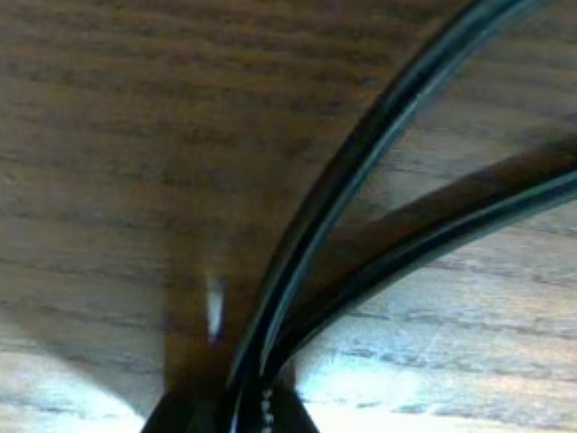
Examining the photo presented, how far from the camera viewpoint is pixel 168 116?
74 millimetres

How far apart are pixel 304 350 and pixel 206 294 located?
0.016 m

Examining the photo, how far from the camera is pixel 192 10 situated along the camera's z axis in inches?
2.71

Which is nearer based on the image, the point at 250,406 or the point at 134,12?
the point at 134,12

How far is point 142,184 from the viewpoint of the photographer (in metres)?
0.078

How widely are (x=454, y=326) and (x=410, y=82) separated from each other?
3.6 centimetres

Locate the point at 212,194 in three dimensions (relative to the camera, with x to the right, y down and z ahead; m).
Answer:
(-0.009, -0.003, 0.079)

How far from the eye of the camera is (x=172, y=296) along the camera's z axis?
85 millimetres

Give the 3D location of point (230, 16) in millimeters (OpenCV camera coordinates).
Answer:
(-6, -22, 70)

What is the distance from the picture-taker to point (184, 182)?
0.078 metres

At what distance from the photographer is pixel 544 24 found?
74mm

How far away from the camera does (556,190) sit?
8.3 centimetres

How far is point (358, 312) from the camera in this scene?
3.51 inches

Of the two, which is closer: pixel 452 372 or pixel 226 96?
pixel 226 96

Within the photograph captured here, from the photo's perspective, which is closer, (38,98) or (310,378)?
(38,98)

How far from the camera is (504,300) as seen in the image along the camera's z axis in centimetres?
9.0

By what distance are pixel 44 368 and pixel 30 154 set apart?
0.032 meters

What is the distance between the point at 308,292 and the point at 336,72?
3.0 centimetres

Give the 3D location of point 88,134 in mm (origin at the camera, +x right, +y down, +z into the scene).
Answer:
(-23, -10, 74)
